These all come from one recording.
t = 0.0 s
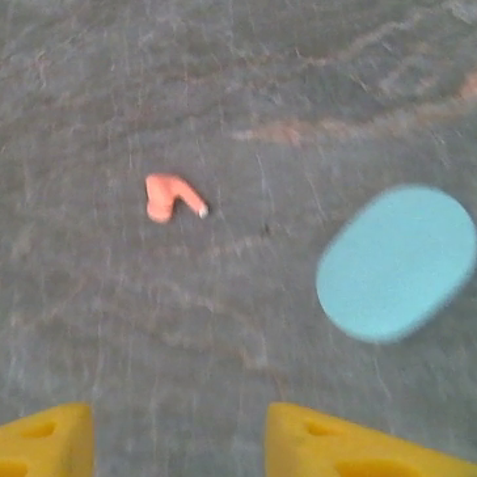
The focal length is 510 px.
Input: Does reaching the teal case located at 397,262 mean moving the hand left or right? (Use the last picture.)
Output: Right
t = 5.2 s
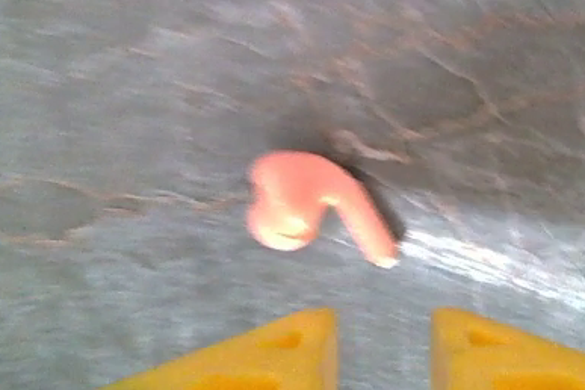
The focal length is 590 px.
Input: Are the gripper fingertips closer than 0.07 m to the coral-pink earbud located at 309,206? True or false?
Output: True
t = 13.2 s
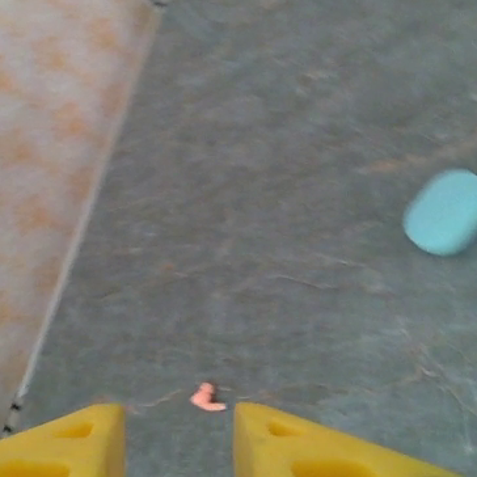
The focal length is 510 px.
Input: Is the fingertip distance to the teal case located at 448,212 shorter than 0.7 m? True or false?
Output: True
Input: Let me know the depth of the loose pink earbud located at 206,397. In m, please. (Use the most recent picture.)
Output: 0.446 m
